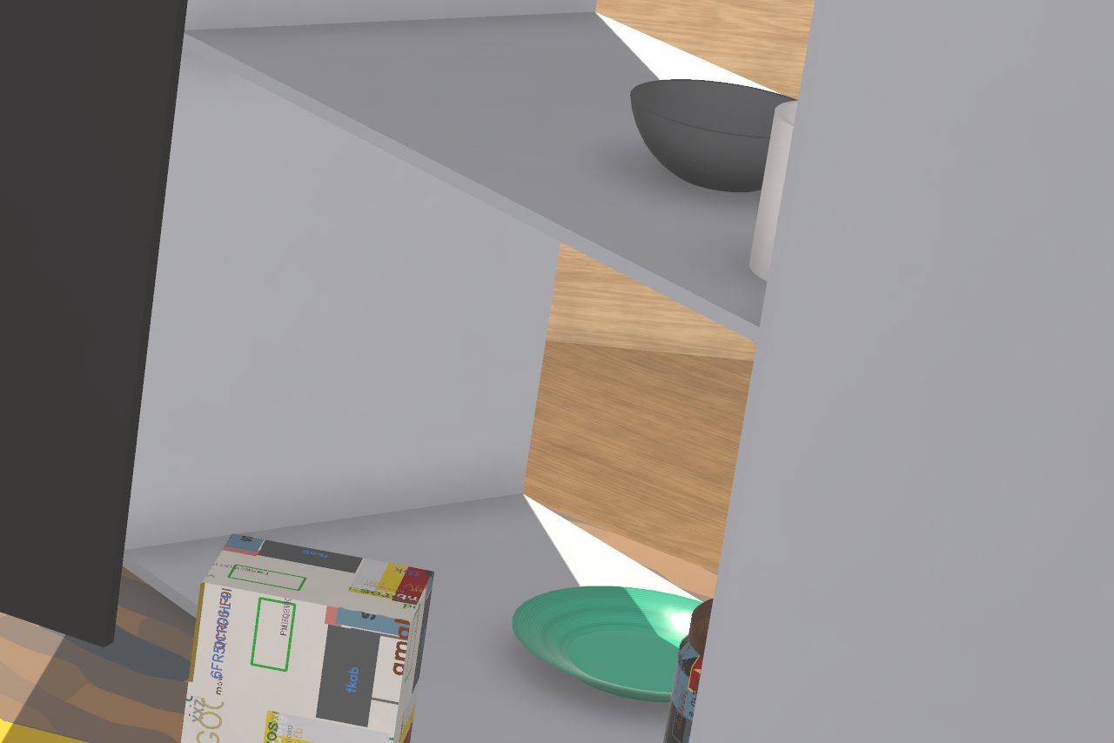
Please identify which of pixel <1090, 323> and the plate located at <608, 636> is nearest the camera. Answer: Pixel <1090, 323>
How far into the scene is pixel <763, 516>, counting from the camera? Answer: 1.81 m
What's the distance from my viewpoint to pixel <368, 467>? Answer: 2.33 m
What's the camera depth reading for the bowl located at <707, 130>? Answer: 1.95 m
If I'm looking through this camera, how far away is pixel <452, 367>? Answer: 2.35 m
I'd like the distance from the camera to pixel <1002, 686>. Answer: 1.97 m
